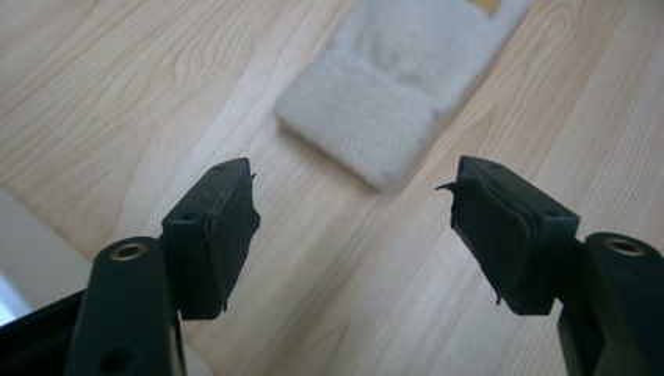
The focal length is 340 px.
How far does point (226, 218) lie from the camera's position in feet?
0.270

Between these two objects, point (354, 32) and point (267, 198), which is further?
point (354, 32)

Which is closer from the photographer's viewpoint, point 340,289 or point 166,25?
point 340,289

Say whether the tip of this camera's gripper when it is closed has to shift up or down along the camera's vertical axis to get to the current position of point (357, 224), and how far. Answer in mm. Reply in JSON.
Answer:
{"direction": "down", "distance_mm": 23}

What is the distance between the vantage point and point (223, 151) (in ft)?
0.581

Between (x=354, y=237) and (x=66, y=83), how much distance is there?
0.176m

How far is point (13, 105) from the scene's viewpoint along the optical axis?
0.176 metres

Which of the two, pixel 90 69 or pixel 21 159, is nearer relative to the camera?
pixel 21 159

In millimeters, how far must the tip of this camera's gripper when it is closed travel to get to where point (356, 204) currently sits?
67

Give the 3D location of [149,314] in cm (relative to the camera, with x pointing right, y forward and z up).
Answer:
(-3.0, 5.6, -2.1)

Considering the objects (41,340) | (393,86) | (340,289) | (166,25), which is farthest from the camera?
(166,25)

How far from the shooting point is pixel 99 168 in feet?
0.552

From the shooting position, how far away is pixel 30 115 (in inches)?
6.90

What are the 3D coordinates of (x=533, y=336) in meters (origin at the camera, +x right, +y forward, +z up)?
(0.094, 0.158, -0.069)

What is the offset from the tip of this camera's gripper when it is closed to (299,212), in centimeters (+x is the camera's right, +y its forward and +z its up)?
(-2.1, 6.1, -1.7)

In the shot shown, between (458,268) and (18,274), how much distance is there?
0.197 m

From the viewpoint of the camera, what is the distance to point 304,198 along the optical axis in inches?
6.76

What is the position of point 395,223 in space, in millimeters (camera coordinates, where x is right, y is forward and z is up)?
(32, 172, -18)

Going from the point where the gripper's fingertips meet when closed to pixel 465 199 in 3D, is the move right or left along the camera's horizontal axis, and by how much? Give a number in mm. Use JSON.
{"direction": "right", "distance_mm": 34}

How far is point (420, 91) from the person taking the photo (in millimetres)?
181

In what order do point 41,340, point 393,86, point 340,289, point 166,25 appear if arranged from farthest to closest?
point 166,25 → point 393,86 → point 340,289 → point 41,340

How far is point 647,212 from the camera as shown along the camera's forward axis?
0.186 metres

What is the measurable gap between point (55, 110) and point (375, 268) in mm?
185

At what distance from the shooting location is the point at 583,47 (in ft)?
0.737

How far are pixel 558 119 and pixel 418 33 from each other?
0.327 ft

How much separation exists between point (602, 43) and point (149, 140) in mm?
291

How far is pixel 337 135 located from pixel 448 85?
7.3 cm
